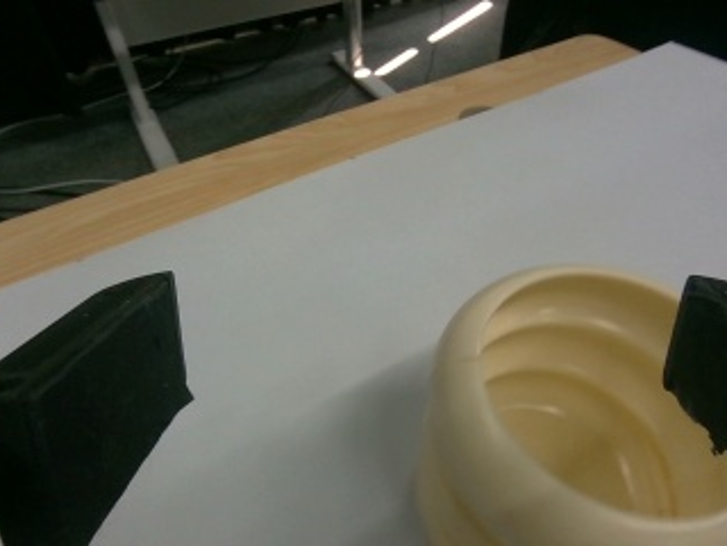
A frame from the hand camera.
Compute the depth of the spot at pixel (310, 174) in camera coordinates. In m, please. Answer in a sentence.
The camera sees the spot at pixel (310, 174) at a depth of 0.366 meters.

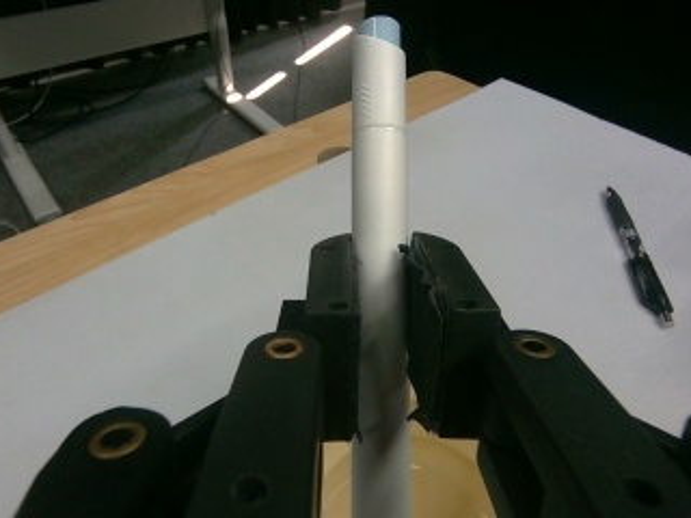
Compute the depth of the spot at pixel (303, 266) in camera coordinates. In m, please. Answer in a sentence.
The camera sees the spot at pixel (303, 266) at a depth of 0.328 meters.

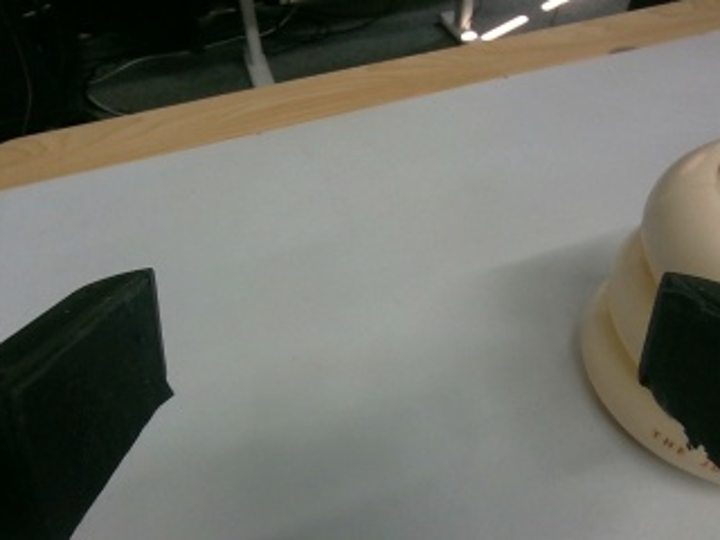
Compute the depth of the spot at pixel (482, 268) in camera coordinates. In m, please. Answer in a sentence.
The camera sees the spot at pixel (482, 268) at a depth of 0.259 meters.

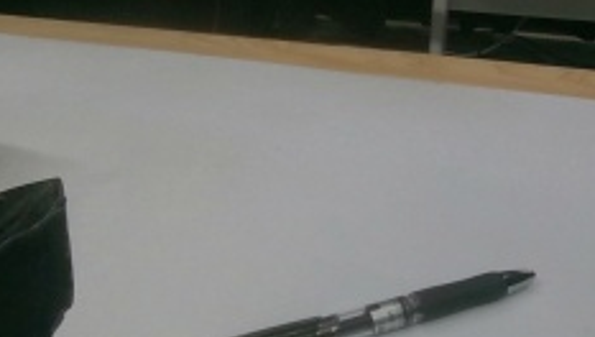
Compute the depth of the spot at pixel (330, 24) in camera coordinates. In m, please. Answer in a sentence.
The camera sees the spot at pixel (330, 24) at a depth of 2.050 meters.

